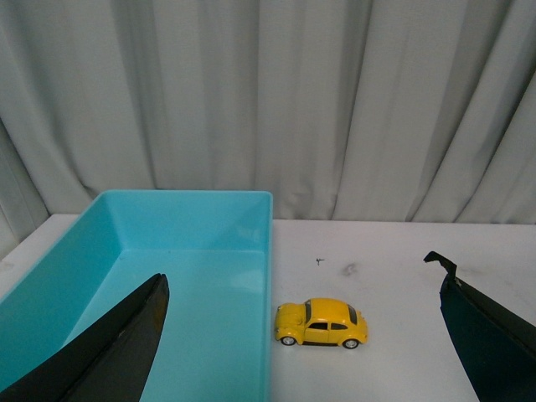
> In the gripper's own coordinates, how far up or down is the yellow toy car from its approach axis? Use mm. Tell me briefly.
Looks like 221 millimeters down.
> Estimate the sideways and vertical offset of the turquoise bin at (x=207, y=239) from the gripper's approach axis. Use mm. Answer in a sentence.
The gripper should go 100 millimeters left and 229 millimeters down.
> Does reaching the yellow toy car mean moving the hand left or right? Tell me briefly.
Right!
